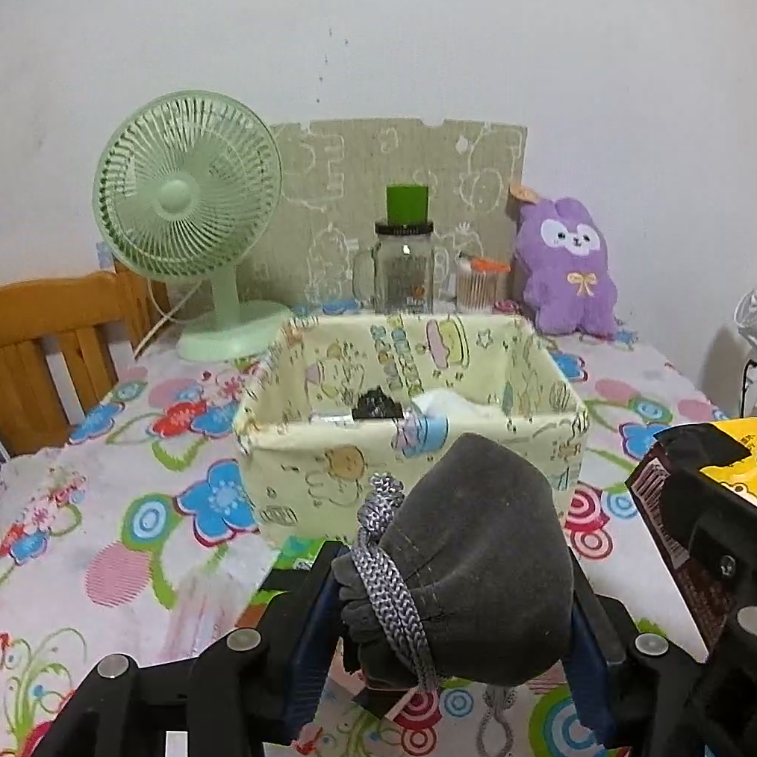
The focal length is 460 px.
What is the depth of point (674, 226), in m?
0.667
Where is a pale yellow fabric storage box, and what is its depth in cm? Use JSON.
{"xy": [304, 470], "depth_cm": 23.3}
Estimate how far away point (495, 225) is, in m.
0.641
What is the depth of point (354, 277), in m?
0.658
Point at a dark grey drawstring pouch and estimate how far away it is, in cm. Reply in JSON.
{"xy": [474, 544], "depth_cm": 9.4}
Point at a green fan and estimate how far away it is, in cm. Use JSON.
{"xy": [187, 180], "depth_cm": 34.5}
